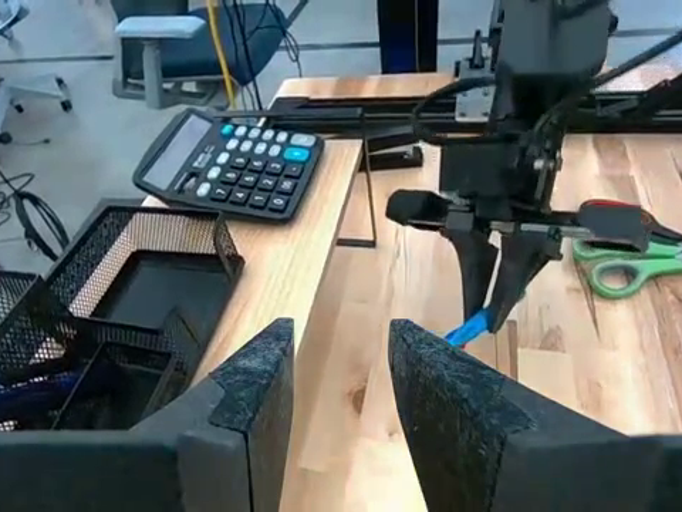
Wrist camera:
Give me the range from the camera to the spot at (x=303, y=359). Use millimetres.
462 mm.

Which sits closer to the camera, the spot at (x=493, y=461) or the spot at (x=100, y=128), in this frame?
The spot at (x=493, y=461).

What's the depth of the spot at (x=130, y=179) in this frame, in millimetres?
2054 mm.

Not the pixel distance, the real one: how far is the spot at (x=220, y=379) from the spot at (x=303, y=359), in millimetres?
401 mm.

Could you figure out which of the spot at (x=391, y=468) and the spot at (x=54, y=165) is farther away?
The spot at (x=54, y=165).

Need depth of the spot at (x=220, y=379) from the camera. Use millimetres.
71 mm.

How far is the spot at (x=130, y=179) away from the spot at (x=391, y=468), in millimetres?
2028 mm.

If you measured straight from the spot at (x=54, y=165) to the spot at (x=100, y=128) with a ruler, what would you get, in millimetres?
337 mm.

